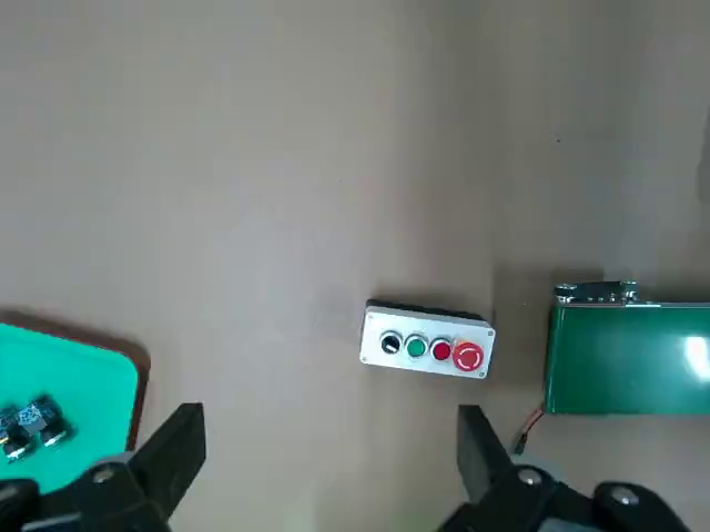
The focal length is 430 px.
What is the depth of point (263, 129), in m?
0.58
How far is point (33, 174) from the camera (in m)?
0.59
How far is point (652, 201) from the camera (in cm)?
59.4
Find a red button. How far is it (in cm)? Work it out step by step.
Position in the image: (467, 351)
Opposite edges: (453, 356), (483, 356)
Apparent size = 483 − 453 = 30 px
Real size ≈ 3.8 cm
Depth = focal length × real size / apparent size = 430 × 3.8 / 30 = 54.5 cm
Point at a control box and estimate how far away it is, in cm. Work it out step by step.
Position in the image: (405, 337)
Opposite edges: (363, 331), (491, 348)
Apparent size = √((491 − 363)² + (348 − 331)²) = 129 px
Real size ≈ 16.9 cm
Depth = focal length × real size / apparent size = 430 × 16.9 / 129 = 56.3 cm
